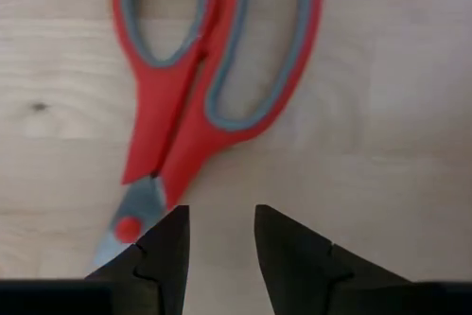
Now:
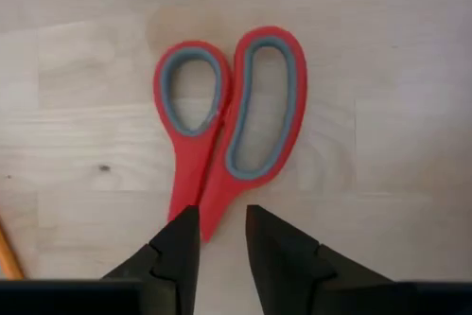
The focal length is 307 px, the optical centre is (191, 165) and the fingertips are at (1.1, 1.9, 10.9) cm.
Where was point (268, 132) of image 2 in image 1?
[261, 70]
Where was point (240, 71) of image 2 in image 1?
out of view
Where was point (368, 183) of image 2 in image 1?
[377, 141]
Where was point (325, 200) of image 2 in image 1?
[325, 159]
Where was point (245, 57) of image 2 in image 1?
out of view
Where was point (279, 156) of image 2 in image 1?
[274, 104]
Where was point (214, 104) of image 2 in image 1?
[193, 26]
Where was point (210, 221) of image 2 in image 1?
[179, 182]
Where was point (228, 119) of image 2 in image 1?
[212, 49]
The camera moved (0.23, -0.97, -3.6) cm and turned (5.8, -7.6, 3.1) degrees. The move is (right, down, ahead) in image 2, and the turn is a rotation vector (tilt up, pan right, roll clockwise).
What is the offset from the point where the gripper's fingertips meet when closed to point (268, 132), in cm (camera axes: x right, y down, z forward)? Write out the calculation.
In image 1: (261, 70)
Lens distortion: small
With the camera's turn undone = (261, 70) rotated by (-5.8, 7.6, -3.1) degrees = (298, 95)
Disparity in y = 95 - 132 = -37 px
Pixels from centre = 95 - 165 = -70 px
Depth = (focal length × move down - pixels from centre × move ahead) / disparity = (307 × (-0.97) - (-70) × (-3.6)) / (-37) = (-297.79 - 252) / (-37) = -549.79 / (-37) = 14.9 cm
Right of the camera = (x - centre x) × depth / focal length = (268 - 191) × 14.9 / 307 = 3.7 cm
Down from the camera = (y - centre y) × depth / focal length = (132 - 165) × 14.9 / 307 = -1.6 cm
From the fingertips = (right, down, depth) - fingertips = (3.7, -1.6, 14.9) - (1.1, 1.9, 10.9) = (2.6, -3.5, 4.0) cm
Between the fingers? no
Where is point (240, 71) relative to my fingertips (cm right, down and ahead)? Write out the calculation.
In image 1: out of view, so can't triangulate
Estimated depth ≈ 14.1 cm
Right of the camera = (x - centre x) × depth / focal length = (240 - 191) × 14.1 / 307 = 2.3 cm
Down from the camera = (y - centre y) × depth / focal length = (71 - 165) × 14.1 / 307 = -4.3 cm
From the fingertips = (right, down, depth) - fingertips = (2.3, -4.3, 14.1) - (1.1, 1.9, 10.9) = (1.2, -6.2, 3.2) cm
Between the fingers? no
